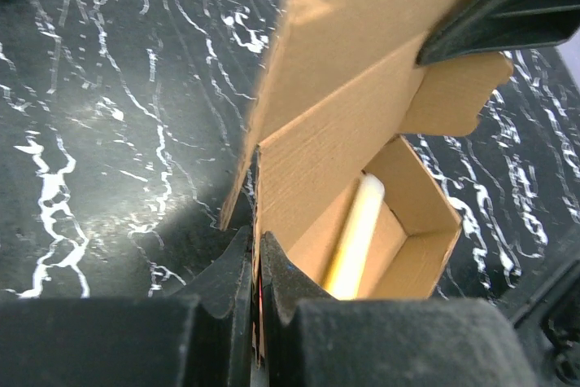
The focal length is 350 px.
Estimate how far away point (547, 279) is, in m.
0.396
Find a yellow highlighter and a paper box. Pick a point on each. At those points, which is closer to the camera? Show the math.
Yellow highlighter: pixel (342, 281), depth ≈ 25.6 cm
Paper box: pixel (346, 94), depth ≈ 15.2 cm
Depths: 15.2 < 25.6
Closer: paper box
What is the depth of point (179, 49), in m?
0.274
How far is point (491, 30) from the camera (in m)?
0.186
